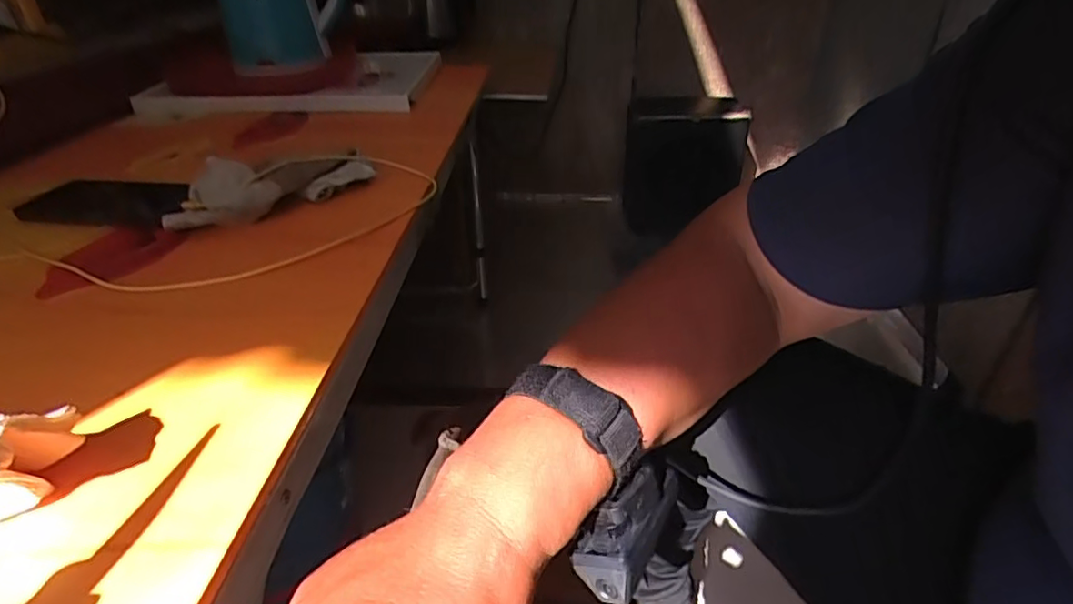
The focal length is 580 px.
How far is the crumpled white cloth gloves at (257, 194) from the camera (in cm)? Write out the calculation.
Edges: (187, 194), (374, 176)
Real size ~ 19.1 cm
Size in the image = sqrt((374 - 187)**2 + (194 - 176)**2) = 188 px
Distance = focal length * real size / size in the image = 580 * 19.1 / 188 = 58.9 cm
